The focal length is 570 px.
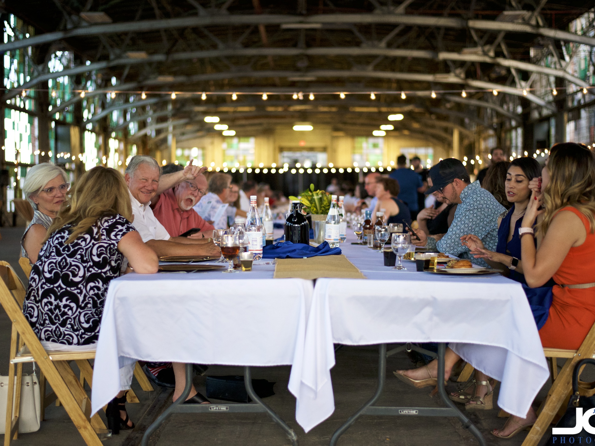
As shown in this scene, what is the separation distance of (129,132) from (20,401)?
77.1 feet

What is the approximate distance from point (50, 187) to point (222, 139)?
87.4 ft

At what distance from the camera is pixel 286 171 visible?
24017 millimetres

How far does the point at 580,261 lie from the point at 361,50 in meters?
11.8

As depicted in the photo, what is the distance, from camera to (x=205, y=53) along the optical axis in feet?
44.8

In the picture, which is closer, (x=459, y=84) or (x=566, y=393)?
(x=566, y=393)

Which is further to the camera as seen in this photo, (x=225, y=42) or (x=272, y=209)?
(x=225, y=42)

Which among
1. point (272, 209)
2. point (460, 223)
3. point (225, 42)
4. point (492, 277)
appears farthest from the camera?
point (225, 42)

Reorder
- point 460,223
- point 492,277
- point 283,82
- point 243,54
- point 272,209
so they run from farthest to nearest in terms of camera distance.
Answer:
point 283,82 → point 243,54 → point 272,209 → point 460,223 → point 492,277

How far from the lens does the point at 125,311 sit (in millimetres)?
1982

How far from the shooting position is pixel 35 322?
2.25 metres

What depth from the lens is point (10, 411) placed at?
2.32 meters

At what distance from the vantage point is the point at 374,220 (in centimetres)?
486

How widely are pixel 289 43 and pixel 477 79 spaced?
19.6ft

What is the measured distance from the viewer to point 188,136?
1113 inches

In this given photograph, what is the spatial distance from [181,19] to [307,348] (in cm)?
1112

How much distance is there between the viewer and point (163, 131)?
26964 mm

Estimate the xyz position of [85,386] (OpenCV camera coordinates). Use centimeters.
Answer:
(-117, 90, 317)

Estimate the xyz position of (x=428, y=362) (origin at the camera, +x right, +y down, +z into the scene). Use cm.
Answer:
(76, 80, 326)

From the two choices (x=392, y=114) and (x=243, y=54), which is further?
(x=392, y=114)

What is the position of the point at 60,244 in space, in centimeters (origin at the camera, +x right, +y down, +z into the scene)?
(-90, 8, 220)

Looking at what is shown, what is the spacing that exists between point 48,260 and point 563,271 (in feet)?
6.56

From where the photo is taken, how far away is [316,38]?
1654 centimetres
